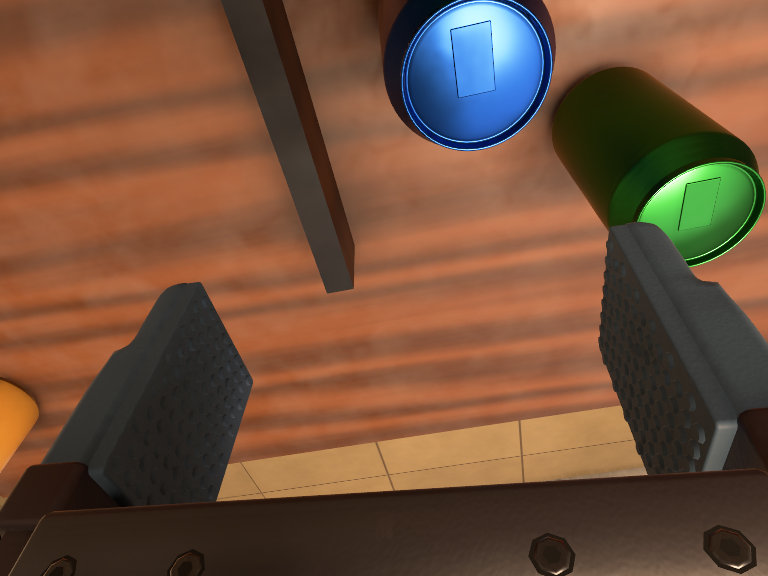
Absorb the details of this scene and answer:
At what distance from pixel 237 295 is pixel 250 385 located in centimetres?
26.7

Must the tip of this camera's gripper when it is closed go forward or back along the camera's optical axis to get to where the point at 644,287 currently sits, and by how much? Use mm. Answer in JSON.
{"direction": "back", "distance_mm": 36}

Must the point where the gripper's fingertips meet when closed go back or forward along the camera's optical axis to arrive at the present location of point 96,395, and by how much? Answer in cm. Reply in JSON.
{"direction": "back", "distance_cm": 3.1}

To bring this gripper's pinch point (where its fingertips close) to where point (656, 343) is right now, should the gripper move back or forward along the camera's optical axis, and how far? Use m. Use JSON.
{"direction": "back", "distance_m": 0.040}

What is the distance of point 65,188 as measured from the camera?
0.34m

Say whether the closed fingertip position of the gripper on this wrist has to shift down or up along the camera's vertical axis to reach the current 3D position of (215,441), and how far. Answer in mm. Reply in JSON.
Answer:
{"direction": "down", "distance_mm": 30}

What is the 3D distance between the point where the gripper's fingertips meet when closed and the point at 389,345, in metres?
0.31

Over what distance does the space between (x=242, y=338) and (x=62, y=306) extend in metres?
0.14

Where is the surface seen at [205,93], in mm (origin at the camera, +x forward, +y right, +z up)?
(305, -105, 115)

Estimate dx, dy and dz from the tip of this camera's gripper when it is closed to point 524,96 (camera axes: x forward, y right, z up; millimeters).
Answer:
(62, 47, 78)

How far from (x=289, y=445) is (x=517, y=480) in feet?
5.58

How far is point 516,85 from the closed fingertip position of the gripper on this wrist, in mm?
110

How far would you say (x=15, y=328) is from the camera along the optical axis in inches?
16.41

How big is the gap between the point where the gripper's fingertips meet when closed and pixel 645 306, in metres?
0.06

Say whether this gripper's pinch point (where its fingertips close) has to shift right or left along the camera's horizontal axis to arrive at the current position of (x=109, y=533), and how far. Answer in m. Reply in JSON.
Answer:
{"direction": "left", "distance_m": 0.042}

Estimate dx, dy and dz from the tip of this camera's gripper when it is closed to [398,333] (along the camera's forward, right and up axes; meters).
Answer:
(0.302, 0.007, -0.031)

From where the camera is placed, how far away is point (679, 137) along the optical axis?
8.64 inches

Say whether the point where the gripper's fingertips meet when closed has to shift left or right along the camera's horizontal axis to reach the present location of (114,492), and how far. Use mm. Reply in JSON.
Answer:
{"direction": "left", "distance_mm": 53}

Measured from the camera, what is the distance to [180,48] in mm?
289

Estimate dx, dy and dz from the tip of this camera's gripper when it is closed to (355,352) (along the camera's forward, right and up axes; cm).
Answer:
(31.5, -3.0, -4.9)
